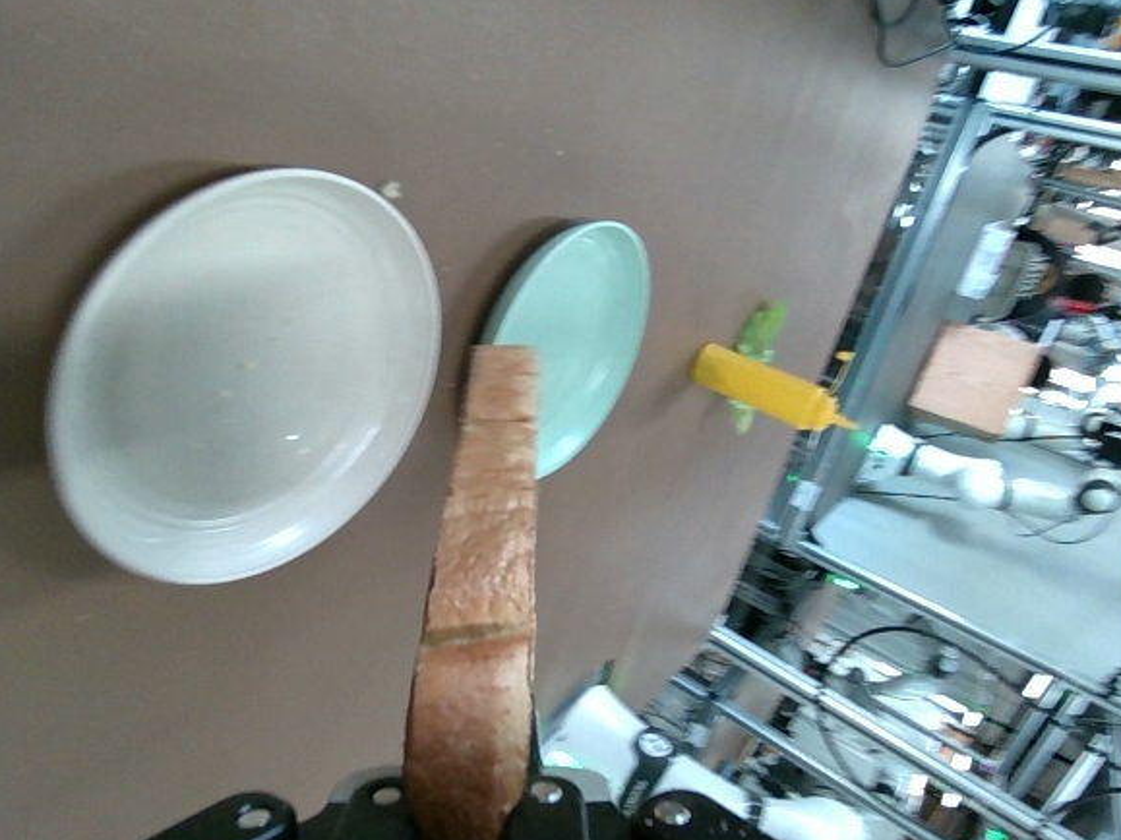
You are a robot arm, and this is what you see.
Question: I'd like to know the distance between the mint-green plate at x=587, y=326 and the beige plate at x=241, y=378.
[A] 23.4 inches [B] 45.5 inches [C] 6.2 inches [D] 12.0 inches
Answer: D

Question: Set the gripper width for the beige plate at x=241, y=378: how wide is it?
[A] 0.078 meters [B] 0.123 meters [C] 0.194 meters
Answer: C

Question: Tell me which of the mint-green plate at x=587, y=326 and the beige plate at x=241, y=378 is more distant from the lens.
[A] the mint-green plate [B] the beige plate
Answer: A

